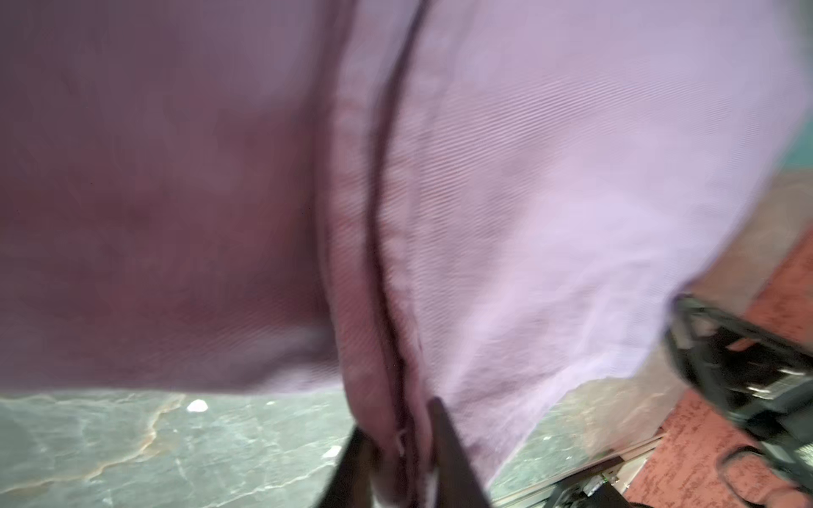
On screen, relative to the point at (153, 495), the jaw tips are higher.
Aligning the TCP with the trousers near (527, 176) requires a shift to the right.
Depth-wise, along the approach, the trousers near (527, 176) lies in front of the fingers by 0.045m.
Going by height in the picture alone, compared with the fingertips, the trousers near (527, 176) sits higher.
